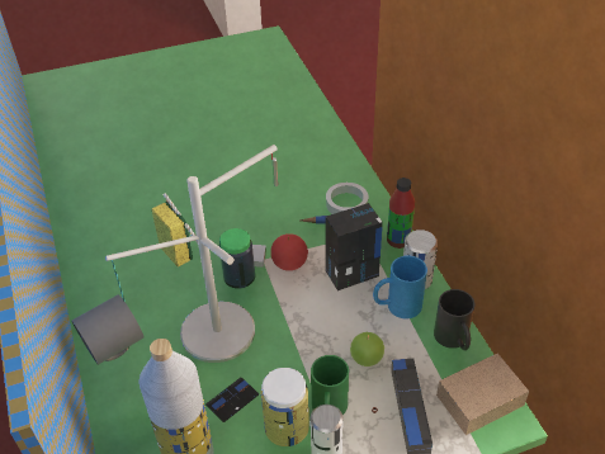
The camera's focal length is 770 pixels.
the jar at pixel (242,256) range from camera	1.5 m.
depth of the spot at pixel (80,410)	1.3 m.
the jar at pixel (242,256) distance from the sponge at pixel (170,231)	0.2 m.
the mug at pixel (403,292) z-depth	1.5 m.
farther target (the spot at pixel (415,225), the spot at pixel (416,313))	The spot at pixel (415,225).
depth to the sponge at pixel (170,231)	1.4 m.
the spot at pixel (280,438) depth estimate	1.3 m.
